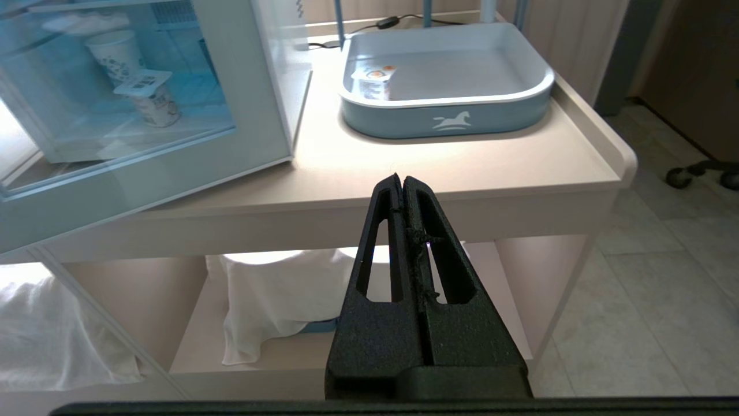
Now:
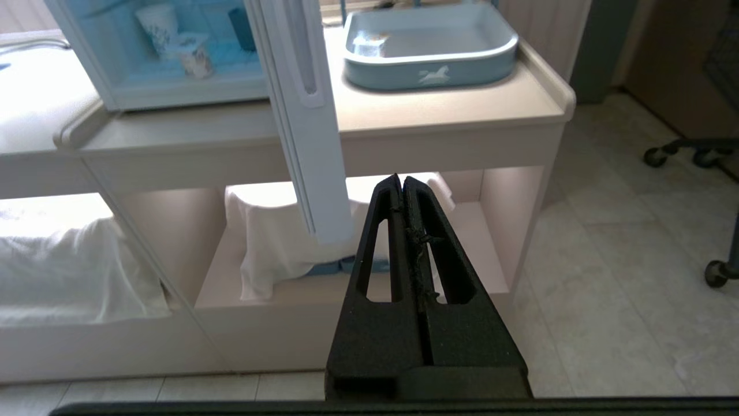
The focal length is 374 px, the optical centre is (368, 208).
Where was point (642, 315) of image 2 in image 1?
[674, 363]
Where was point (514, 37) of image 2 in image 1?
[549, 73]
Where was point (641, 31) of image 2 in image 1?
[661, 40]
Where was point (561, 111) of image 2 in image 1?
[617, 175]
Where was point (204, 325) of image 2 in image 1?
[182, 388]
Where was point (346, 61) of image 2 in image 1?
[343, 100]
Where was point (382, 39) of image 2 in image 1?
[387, 74]
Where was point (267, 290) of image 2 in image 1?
[253, 352]
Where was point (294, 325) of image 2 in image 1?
[285, 389]
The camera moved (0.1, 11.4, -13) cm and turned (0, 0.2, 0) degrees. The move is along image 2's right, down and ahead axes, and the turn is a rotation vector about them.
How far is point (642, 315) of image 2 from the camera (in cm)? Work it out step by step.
Same point in image 1: (674, 363)
Lens distortion: small
Without the rotation = (674, 363) rotated by (0, -0.2, 0) degrees = (672, 363)
Disparity in y = 363 - 315 = 48 px
Pixels from centre = 363 - 208 = 155 px
Depth = (focal length * move down - pixels from centre * move ahead) / disparity = (374 * 11.4 - 155 * (-13)) / 48 = (4263.6 - (-2015)) / 48 = 6278.6 / 48 = 130.8 cm
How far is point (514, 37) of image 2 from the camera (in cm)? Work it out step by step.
Same point in image 1: (549, 73)
Lens distortion: small
Without the rotation = (549, 73) rotated by (0, -0.2, 0) degrees = (547, 73)
Disparity in y = 73 - 37 = 36 px
Pixels from centre = 73 - 208 = -135 px
Depth = (focal length * move down - pixels from centre * move ahead) / disparity = (374 * 11.4 - (-135) * (-13)) / 36 = (4263.6 - 1755) / 36 = 2508.6 / 36 = 69.7 cm
